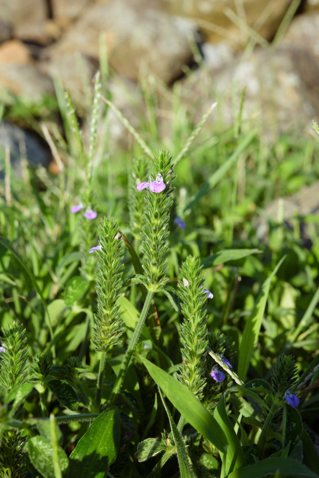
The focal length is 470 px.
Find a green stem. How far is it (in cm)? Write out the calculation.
Pixel: (131, 347)
Opposite edges: (110, 404), (151, 292)
Span in the image = sqrt((151 - 110)^2 + (404 - 292)^2) = 119 px
Physical span ≈ 4.3 cm
Distance = focal length * physical span / span in the image = 470 * 4.3 / 119 = 17.0 cm
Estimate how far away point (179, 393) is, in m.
0.154
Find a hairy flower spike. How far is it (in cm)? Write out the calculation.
Pixel: (192, 326)
Opposite edges: (191, 255), (200, 399)
Span in the image = sqrt((200 - 191)^2 + (399 - 255)^2) = 144 px
Physical span ≈ 4.7 cm
Distance = focal length * physical span / span in the image = 470 * 4.7 / 144 = 15.3 cm
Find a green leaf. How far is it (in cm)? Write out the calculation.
Pixel: (254, 326)
Opposite edges: (239, 377), (284, 255)
Span in the image = sqrt((284 - 239)^2 + (377 - 255)^2) = 130 px
Physical span ≈ 5.7 cm
Distance = focal length * physical span / span in the image = 470 * 5.7 / 130 = 20.6 cm
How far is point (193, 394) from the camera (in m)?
0.157
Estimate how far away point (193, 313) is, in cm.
15.4
